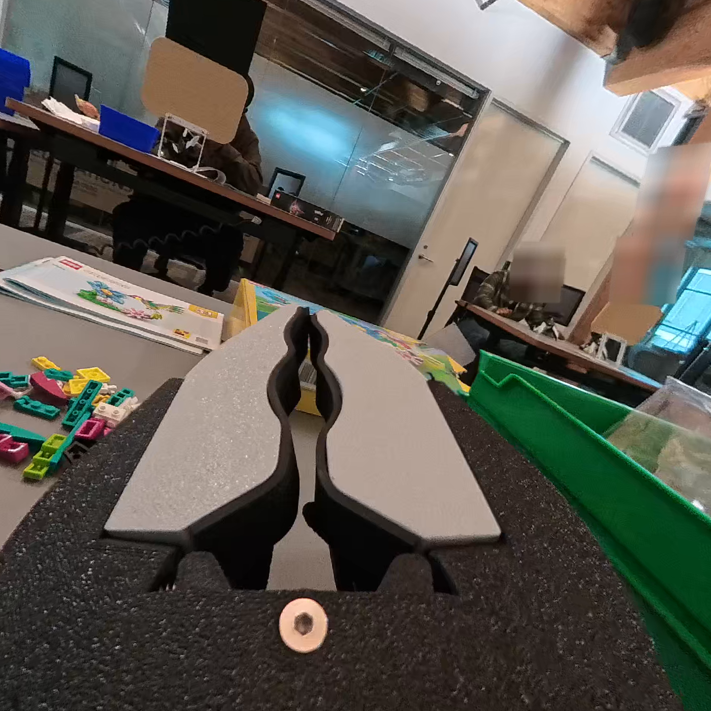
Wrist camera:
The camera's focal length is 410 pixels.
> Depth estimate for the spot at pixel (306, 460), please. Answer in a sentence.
From the viewpoint of this photo, the spot at pixel (306, 460) is 0.30 metres away.
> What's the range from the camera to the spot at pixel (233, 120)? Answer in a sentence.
The distance between the camera and the spot at pixel (233, 120) comes out to 1.42 metres.
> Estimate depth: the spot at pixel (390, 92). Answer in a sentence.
Seen from the camera, the spot at pixel (390, 92) lies at a depth of 3.56 metres.
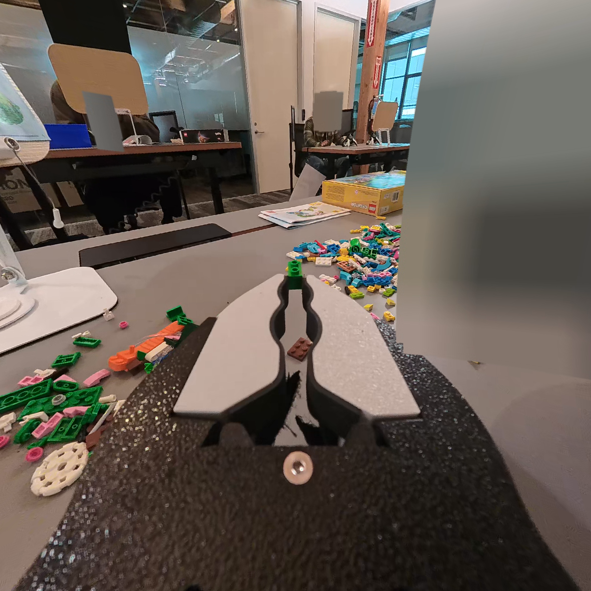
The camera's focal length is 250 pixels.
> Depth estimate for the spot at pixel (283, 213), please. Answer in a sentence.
From the viewpoint of this photo, the spot at pixel (283, 213) is 0.60 metres away.
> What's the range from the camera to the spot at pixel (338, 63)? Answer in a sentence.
The distance between the camera and the spot at pixel (338, 63) comes out to 4.15 metres.
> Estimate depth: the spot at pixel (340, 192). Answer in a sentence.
Seen from the camera, the spot at pixel (340, 192) lies at a depth of 0.66 metres.
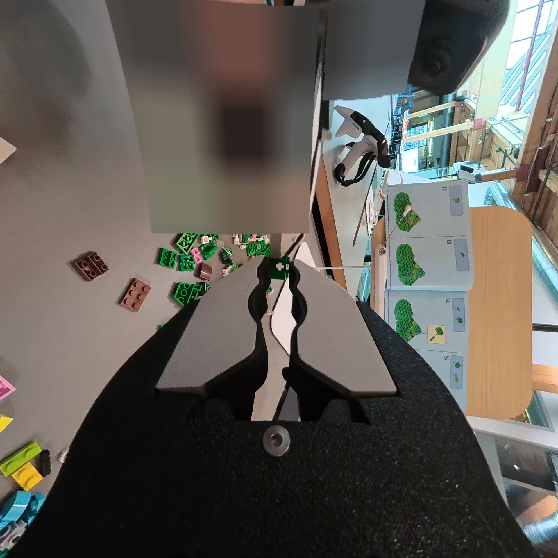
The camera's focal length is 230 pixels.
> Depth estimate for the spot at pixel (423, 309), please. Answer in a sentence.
From the viewpoint of this photo, the spot at pixel (423, 309) is 0.39 metres away.
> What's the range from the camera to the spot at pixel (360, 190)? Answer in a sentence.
The distance between the camera and the spot at pixel (360, 190) comes out to 0.88 metres.
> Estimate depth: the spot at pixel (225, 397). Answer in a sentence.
Seen from the camera, the spot at pixel (225, 397) lies at a depth of 0.07 metres.
